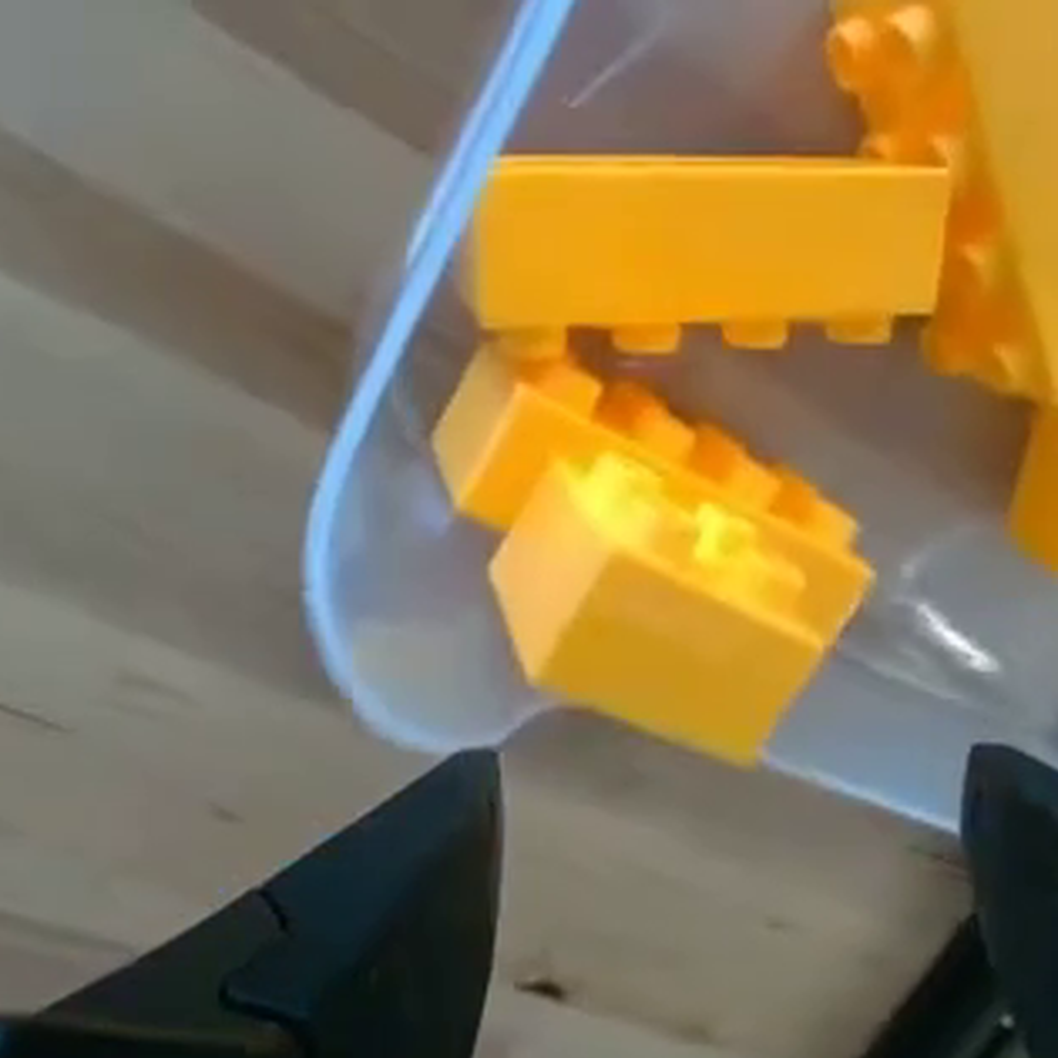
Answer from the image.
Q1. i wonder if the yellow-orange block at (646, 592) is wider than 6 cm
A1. no

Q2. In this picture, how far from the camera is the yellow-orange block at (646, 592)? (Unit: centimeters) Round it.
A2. 14 cm

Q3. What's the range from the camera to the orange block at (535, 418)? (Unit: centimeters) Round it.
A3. 14 cm

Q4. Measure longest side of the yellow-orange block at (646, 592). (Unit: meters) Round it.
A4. 0.05 m

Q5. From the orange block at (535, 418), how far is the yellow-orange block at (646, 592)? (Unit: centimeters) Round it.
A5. 3 cm

